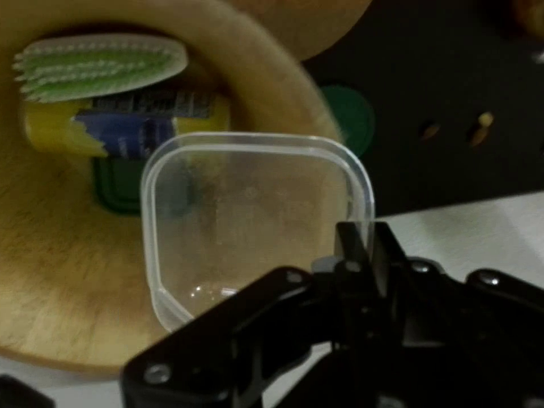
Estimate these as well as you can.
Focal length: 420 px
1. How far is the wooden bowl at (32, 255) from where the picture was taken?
34.9 centimeters
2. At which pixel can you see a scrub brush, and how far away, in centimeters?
(100, 68), 26.9 centimeters
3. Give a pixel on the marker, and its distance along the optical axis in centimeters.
not found
